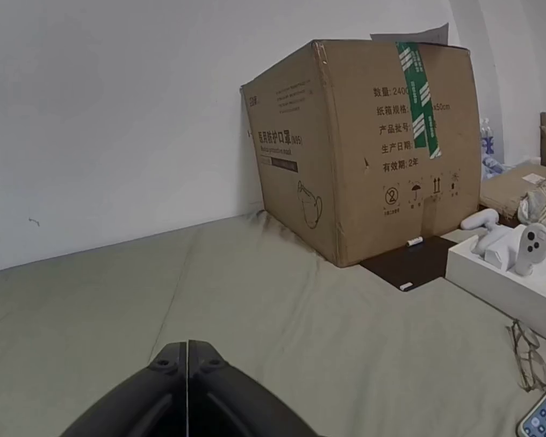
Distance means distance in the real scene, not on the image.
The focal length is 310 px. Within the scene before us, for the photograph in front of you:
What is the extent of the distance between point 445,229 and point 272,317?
1.881ft

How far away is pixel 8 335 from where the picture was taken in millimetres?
476

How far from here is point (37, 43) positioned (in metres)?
0.783

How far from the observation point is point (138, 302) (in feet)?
2.055

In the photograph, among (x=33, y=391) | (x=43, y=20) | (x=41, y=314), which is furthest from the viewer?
(x=43, y=20)

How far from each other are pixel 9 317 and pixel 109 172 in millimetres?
642

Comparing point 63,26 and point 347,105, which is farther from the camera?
point 63,26

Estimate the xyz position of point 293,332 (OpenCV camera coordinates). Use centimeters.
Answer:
(4.2, 19.0, 49.7)

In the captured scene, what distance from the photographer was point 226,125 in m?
1.135

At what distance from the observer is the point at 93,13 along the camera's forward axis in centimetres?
84.1

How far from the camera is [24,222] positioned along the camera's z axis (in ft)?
3.019

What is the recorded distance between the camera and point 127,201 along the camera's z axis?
3.483ft

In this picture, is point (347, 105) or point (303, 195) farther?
point (303, 195)

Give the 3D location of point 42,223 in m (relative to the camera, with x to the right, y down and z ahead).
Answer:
(-0.891, 0.021, 0.950)

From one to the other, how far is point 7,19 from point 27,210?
0.816 meters

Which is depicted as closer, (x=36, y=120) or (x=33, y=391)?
(x=33, y=391)

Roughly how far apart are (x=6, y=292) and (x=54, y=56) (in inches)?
35.17

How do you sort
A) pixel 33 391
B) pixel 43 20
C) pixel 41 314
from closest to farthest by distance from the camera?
pixel 33 391 → pixel 41 314 → pixel 43 20

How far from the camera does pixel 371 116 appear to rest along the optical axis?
637 mm

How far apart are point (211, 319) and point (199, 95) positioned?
852mm

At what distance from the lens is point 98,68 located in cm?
90.5

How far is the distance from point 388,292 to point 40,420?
0.641 m

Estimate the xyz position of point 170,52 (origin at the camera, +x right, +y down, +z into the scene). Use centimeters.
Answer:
(-35.1, -63.1, 99.1)
